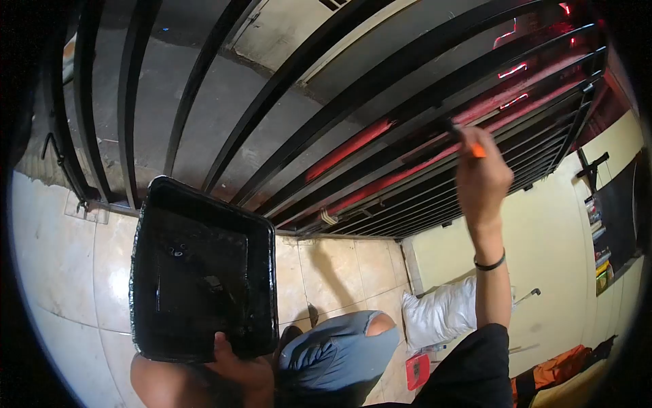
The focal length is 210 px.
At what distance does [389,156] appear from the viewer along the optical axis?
1.353ft

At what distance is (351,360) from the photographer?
31.5cm

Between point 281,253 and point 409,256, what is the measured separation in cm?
109.3

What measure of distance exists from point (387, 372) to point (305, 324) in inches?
30.01

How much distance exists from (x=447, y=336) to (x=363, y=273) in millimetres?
747

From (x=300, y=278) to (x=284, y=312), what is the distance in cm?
16.0

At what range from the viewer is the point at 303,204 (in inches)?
23.13

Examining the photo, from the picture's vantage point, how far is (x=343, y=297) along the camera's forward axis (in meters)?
0.942

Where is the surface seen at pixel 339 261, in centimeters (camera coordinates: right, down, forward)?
(3.7, 30.3, 102.0)

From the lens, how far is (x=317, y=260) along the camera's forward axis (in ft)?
3.010

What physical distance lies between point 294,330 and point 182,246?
0.579 meters

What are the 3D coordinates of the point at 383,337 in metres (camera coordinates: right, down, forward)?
(0.095, 0.254, 0.322)

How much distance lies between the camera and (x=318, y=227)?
766mm

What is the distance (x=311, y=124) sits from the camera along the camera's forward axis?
31.6 centimetres

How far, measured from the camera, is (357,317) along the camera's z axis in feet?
1.252

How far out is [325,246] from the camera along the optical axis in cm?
99.5

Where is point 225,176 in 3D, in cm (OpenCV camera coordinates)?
(-47.5, -11.0, 83.3)
